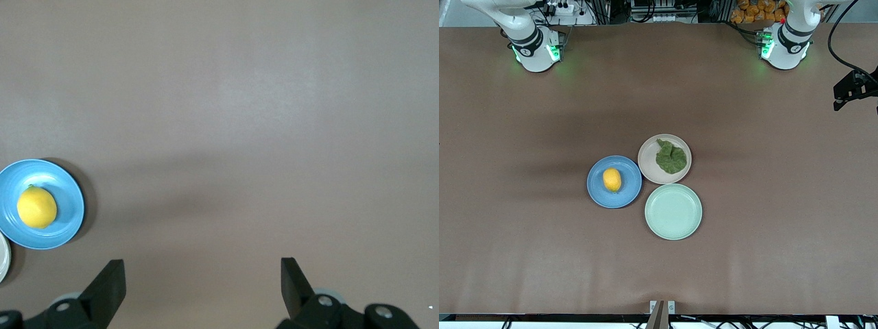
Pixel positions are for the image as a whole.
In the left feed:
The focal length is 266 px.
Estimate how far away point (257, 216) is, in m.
0.586
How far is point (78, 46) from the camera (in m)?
0.535
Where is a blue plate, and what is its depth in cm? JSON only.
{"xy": [67, 225], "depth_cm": 57.4}
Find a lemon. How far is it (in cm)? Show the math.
Position in the image: (36, 207)
Edge pixels: (28, 225), (46, 190)
Apparent size = sqrt((46 - 28)^2 + (225 - 190)^2) = 39 px
Actual size: about 7.5 cm
Distance from the camera = focal length * actual size / apparent size = 266 * 7.5 / 39 = 51.2 cm
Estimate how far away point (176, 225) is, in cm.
59.0
